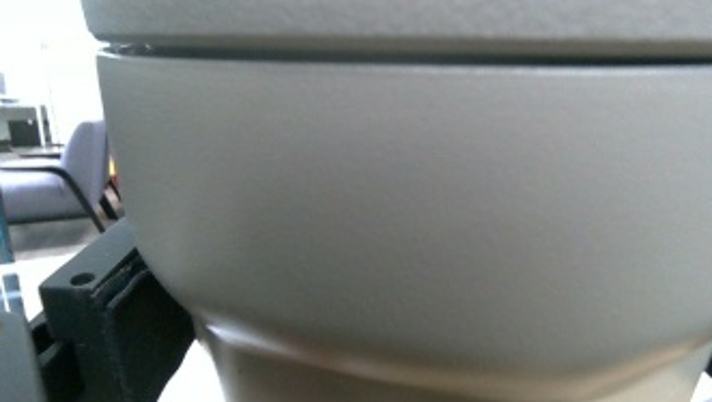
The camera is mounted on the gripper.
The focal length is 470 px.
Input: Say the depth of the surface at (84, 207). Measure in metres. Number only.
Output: 3.03
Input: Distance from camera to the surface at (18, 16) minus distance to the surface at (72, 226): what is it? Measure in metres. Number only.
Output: 0.56
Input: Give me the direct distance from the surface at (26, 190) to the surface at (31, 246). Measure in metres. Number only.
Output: 0.37
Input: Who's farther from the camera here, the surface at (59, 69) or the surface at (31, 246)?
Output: surface at (59, 69)
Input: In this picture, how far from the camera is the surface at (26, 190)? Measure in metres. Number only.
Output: 2.77
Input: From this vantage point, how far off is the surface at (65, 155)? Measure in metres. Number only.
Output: 3.03
